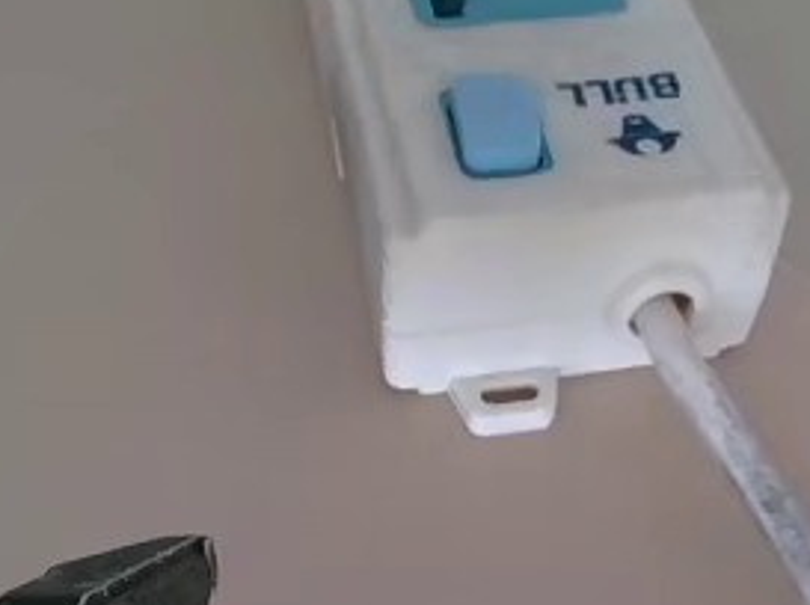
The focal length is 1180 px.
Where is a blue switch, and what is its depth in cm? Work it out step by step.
Position in the image: (494, 111)
Edges: (452, 130), (541, 119)
Apparent size = √((541 - 452)² + (130 - 119)²) = 90 px
Real size ≈ 1.3 cm
Distance from the camera = focal length × real size / apparent size = 1180 × 1.3 / 90 = 17.0 cm
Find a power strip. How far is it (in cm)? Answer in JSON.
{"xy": [553, 155], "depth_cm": 17.0}
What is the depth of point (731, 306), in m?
0.19
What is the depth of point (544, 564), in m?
0.20
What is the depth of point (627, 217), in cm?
16.7
